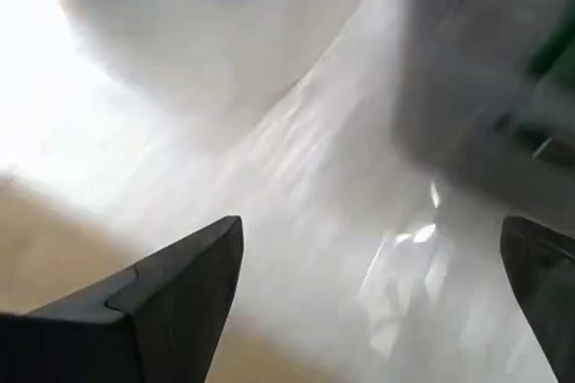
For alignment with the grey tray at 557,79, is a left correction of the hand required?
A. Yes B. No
B.

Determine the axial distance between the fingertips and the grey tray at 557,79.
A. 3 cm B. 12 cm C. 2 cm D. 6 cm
A.

